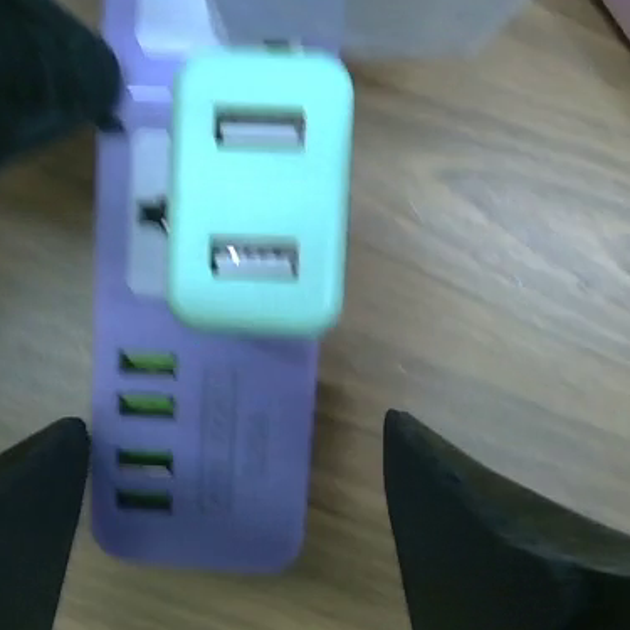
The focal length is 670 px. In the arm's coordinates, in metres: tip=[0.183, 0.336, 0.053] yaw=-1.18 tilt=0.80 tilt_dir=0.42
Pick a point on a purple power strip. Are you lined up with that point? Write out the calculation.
Purple power strip: at (225, 509)
Spot straight below the gripper: (233, 431)
Error right in the image ≈ -0.001 m
Error up in the image ≈ -0.016 m
Image right, in the arm's axes = (cos(yaw), sin(yaw)) = (cos(-1.18), sin(-1.18)) = (0.381, -0.925)
Image up, in the arm's axes = (-sin(yaw), cos(yaw)) = (0.925, 0.381)
Move = error right × image right + error up × image up = -0.001 × (0.381, -0.925) + (-0.016) × (0.925, 0.381) = (-0.015, -0.005) m
Goal = tip + move = (0.183, 0.336) + (-0.015, -0.005) = (0.168, 0.331) m
Length of the move = √((-0.015)² + (-0.005)²) = 0.016 m
Lined up (within 0.02 m)? 0.016 < 0.02, so yes
